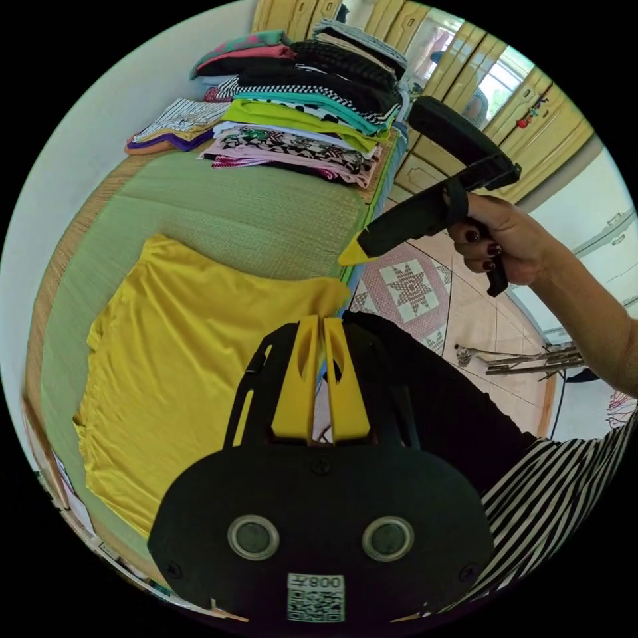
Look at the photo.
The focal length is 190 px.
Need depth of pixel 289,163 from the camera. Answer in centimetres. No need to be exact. 43 cm
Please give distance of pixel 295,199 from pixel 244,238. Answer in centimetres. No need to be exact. 18 cm
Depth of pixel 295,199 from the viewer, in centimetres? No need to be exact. 45 cm
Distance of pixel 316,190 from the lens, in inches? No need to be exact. 18 in
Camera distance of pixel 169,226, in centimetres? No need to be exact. 38 cm
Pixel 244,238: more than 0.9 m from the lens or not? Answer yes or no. no
